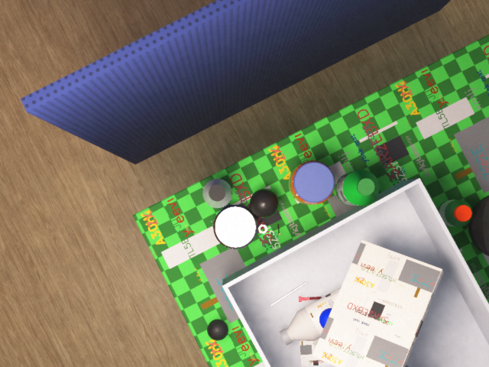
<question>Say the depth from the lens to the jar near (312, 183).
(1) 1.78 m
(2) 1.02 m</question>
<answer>(1)</answer>
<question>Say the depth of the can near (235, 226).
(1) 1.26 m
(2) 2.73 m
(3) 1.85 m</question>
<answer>(3)</answer>
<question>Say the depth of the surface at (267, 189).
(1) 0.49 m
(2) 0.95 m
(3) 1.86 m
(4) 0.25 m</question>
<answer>(3)</answer>
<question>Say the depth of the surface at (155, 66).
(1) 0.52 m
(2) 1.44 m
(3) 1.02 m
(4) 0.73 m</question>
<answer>(2)</answer>
